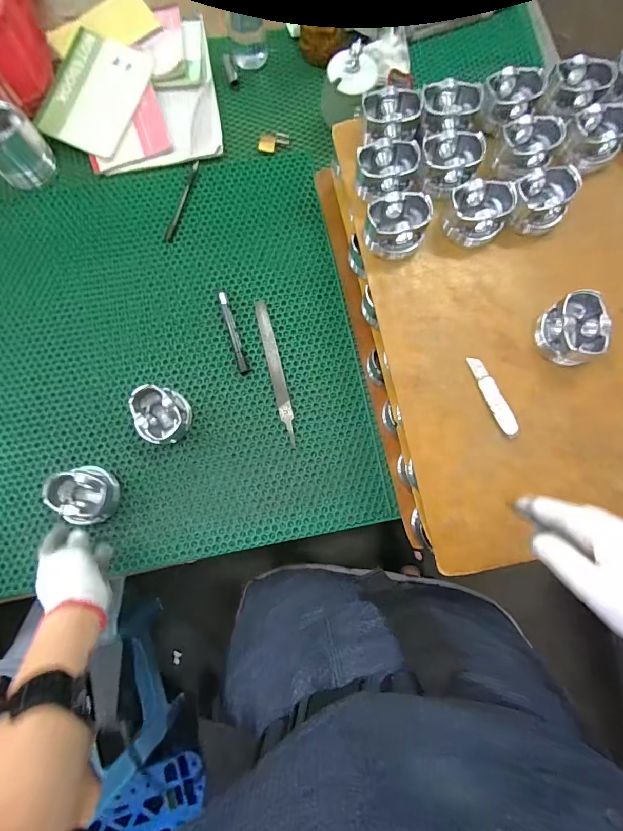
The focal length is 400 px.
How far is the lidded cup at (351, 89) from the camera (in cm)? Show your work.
Opposite edges: (367, 53), (324, 121)
Actual size across the line of sight ≈ 13.2 cm
Size in pixels = √((367 − 324)² + (121 − 53)²) = 80 px
Depth = focal length × actual size / size in pixels = 400 × 13.2 / 80 = 66.0 cm
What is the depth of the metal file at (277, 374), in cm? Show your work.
Opposite edges: (259, 301), (294, 446)
Actual size across the line of sight ≈ 23.2 cm
Size in pixels = √((294 − 259)² + (446 − 301)²) = 149 px
Depth = focal length × actual size / size in pixels = 400 × 23.2 / 149 = 62.3 cm
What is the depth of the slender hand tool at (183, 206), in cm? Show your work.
Opposite edges: (199, 161), (167, 242)
Actual size across the line of sight ≈ 14.6 cm
Size in pixels = √((199 − 167)² + (242 − 161)²) = 87 px
Depth = focal length × actual size / size in pixels = 400 × 14.6 / 87 = 67.1 cm
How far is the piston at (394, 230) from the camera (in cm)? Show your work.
Opposite edges: (365, 219), (431, 219)
Actual size across the line of sight ≈ 8.7 cm
Size in pixels = 431 − 365 = 66 px
Depth = focal length × actual size / size in pixels = 400 × 8.7 / 66 = 52.7 cm
